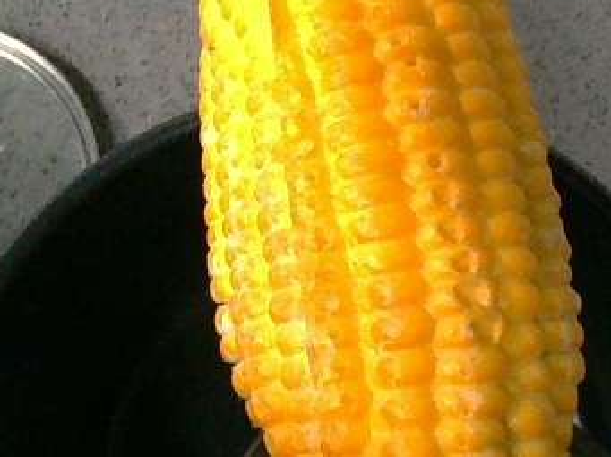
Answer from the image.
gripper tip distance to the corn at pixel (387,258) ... 1.3 inches
